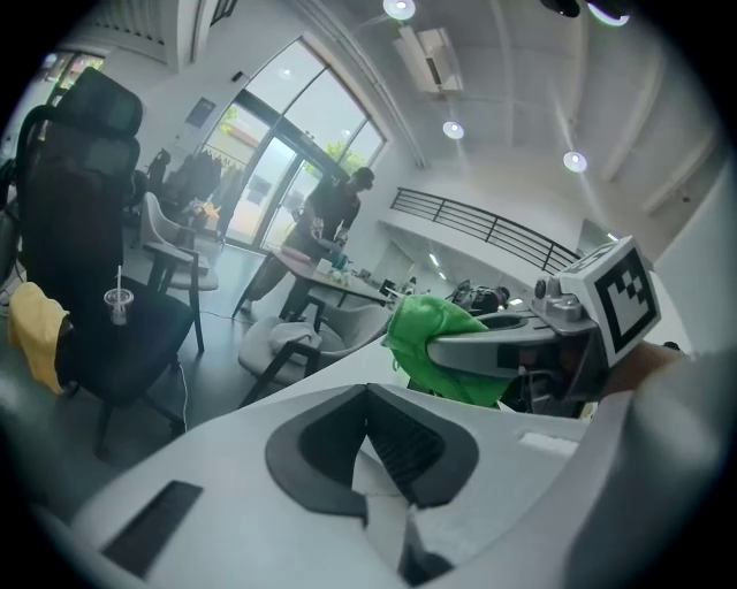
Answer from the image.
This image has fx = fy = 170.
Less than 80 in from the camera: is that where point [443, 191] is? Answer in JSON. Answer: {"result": false}
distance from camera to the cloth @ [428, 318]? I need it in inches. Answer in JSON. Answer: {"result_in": 5.9}
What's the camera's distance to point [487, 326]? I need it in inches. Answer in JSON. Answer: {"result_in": 6.5}
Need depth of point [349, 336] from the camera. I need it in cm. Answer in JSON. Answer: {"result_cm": 87.4}
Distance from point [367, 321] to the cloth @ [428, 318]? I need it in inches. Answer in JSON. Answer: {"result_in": 26.6}
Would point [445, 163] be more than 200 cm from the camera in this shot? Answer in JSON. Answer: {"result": true}
